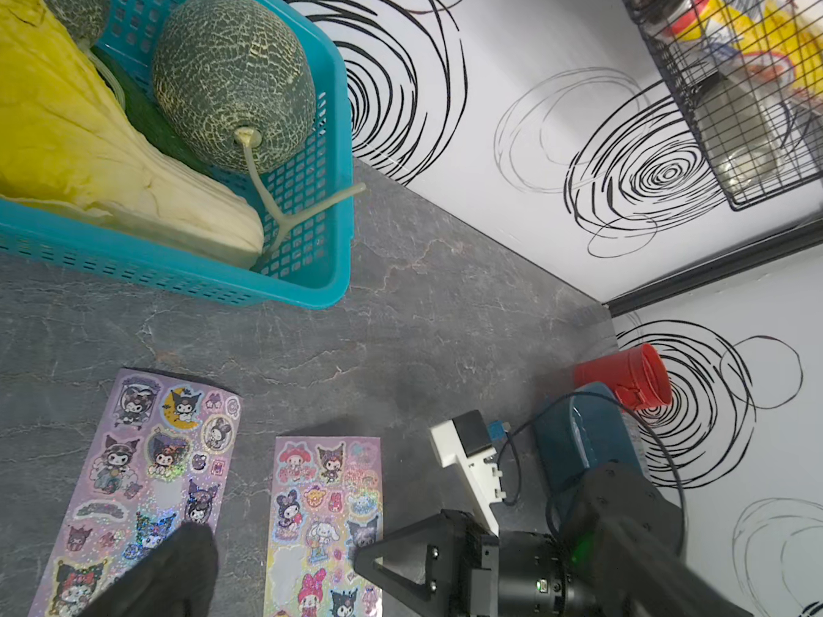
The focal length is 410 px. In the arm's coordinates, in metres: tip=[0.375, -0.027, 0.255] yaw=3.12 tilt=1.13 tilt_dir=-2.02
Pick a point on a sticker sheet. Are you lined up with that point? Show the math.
Sticker sheet: pixel (323, 608)
Going straight down, the gripper lands at: (149, 543)
Offset right in the image ~ 0.131 m
Offset up in the image ~ -0.042 m
Image right, in the arm's axes = (cos(yaw), sin(yaw)) = (cos(3.12), sin(3.12)) = (-1.000, 0.022)
Image up, in the arm's axes = (-sin(yaw), cos(yaw)) = (-0.022, -1.000)
Move = offset right * image right + offset up * image up = 0.131 * (-1.000, 0.022) + (-0.042) * (-0.022, -1.000) = (-0.130, 0.045) m
New position = tip + move = (0.375, -0.027) + (-0.130, 0.045) = (0.245, 0.018) m
Distance to move = sqrt((-0.130)**2 + 0.045**2) = 0.138 m
Lined up (within 0.02 m)? 0.138 >= 0.02, so no
